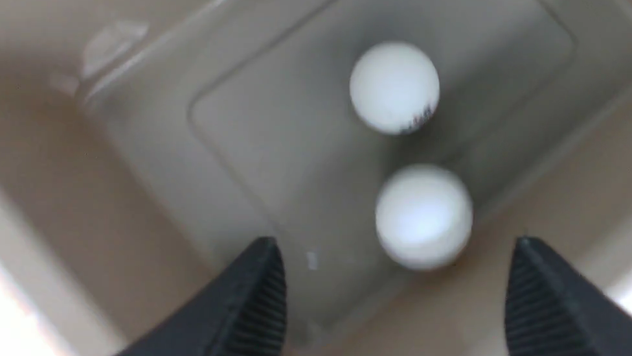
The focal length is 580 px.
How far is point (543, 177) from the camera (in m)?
0.282
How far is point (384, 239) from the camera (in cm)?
23.5
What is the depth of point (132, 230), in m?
0.228
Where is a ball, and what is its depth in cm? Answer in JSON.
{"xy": [393, 82], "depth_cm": 24.7}
